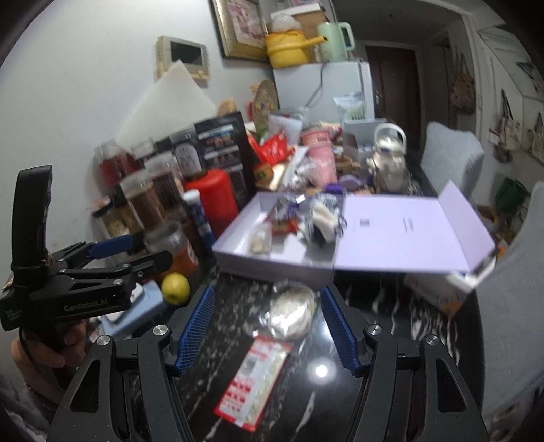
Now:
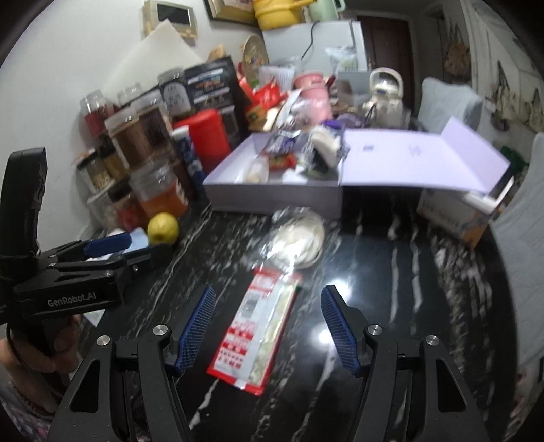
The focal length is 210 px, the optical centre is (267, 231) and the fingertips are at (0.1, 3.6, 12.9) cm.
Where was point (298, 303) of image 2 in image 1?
[288, 367]
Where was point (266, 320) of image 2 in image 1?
[261, 378]
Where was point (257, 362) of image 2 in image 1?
[253, 408]
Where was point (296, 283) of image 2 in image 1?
[287, 351]
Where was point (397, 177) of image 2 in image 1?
[385, 261]
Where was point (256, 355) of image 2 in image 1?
[252, 403]
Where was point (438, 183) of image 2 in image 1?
[425, 267]
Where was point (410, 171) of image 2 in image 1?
[401, 250]
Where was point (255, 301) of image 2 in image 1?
[254, 362]
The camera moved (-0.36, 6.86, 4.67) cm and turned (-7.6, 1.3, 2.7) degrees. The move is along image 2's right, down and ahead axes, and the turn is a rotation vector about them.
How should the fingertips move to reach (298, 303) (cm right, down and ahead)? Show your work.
In image 1: (288, 367)
Lens distortion: too large to triangulate
Estimated depth ≈ 21.4 cm
Right of the camera ≈ 3.3 cm
Down from the camera ≈ 7.7 cm
Offset = (right, down, depth) - fingertips = (3.3, 7.7, 21.4) - (0.1, 3.6, 12.9) = (3.2, 4.1, 8.5) cm
Would closing now pinch that exact spot? no
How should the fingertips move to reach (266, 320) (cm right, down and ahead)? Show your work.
In image 1: (261, 378)
Lens distortion: too large to triangulate
Estimated depth ≈ 19.7 cm
Right of the camera ≈ -0.1 cm
Down from the camera ≈ 8.9 cm
Offset = (right, down, depth) - fingertips = (-0.1, 8.9, 19.7) - (0.1, 3.6, 12.9) = (-0.2, 5.3, 6.8) cm
Would closing now pinch that exact spot? no
